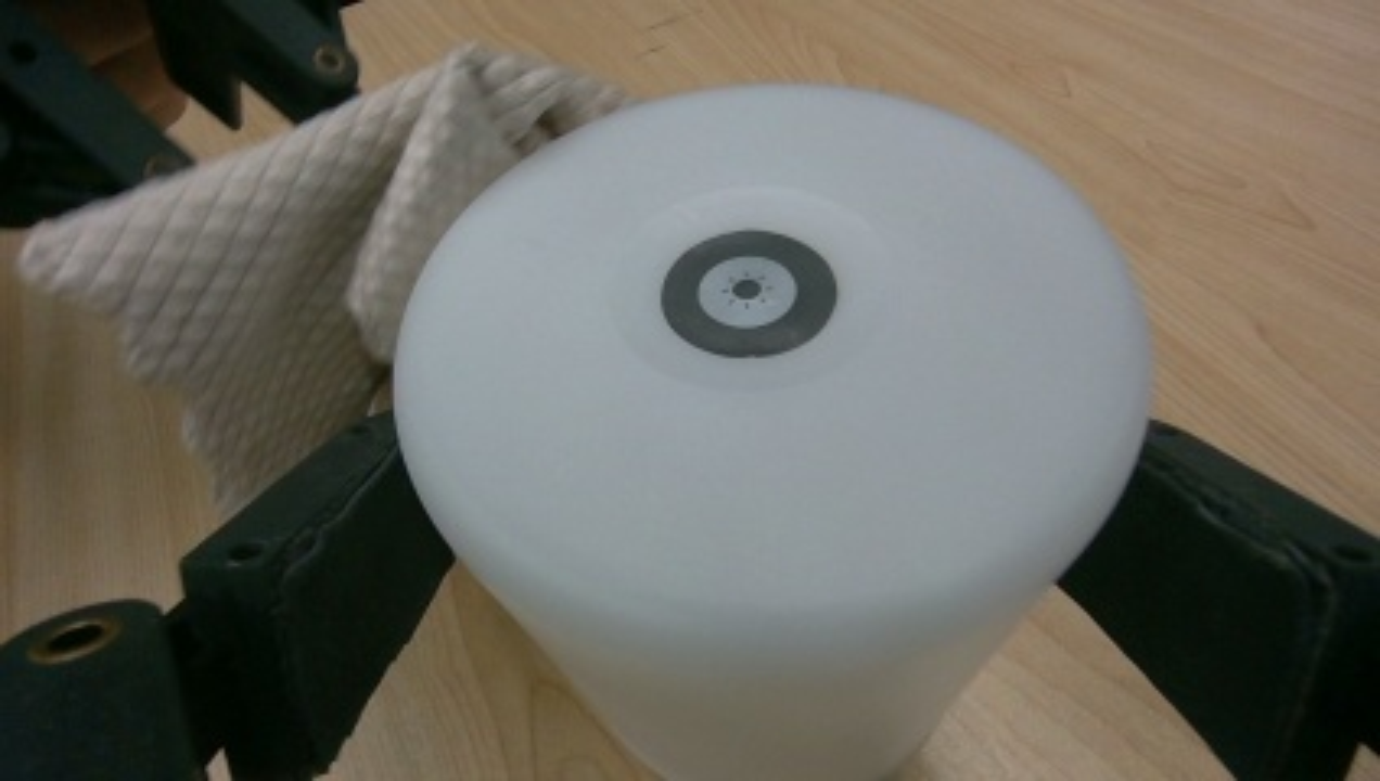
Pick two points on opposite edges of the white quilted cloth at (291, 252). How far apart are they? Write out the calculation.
True size ≈ 7.6 cm
Edge pixels: (135, 369), (542, 66)
Size in pixels = √((542 − 135)² + (369 − 66)²) = 507 px
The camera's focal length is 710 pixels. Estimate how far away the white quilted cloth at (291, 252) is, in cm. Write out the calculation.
Distance from the camera = focal length × true size ÷ size in pixels = 710 × 7.6 ÷ 507 = 10.6 cm
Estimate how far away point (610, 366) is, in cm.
6.5
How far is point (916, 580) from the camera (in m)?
0.053
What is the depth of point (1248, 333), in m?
0.208
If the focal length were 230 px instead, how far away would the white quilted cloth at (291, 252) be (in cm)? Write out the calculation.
Distance from the camera = focal length × true size ÷ size in pixels = 230 × 7.6 ÷ 507 = 3.4 cm
